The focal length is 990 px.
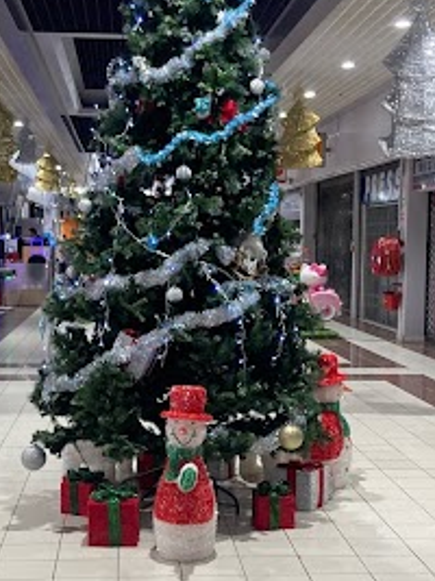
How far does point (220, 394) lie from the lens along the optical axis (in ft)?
15.8

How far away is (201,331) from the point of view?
489cm

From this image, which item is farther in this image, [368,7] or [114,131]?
[368,7]

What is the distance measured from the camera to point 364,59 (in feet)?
40.4

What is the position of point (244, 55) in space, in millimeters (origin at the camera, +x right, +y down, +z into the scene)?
(134, -1158, 4953)

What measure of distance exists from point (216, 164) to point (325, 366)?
133 centimetres

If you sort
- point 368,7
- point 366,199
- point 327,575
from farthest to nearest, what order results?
point 366,199 → point 368,7 → point 327,575

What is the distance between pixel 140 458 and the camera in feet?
16.8

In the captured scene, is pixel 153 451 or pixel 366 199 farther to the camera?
pixel 366 199

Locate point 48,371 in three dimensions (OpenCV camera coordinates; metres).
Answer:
(-0.86, 0.41, 5.01)

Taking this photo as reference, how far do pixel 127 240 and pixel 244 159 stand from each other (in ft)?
2.31

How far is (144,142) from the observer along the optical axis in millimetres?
4943

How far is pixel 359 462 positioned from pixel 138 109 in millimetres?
2843

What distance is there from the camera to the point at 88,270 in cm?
490

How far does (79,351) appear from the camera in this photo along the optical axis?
4.96 metres

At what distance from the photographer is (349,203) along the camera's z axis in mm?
19096

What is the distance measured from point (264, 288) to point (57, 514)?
161 cm

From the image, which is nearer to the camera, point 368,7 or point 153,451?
point 153,451

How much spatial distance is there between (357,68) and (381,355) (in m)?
3.71

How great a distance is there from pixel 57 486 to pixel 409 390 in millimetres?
4823

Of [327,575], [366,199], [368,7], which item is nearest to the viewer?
[327,575]

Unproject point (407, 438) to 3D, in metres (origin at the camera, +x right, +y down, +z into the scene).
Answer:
(1.40, 1.09, 7.27)

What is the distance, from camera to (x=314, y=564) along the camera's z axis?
14.5 feet
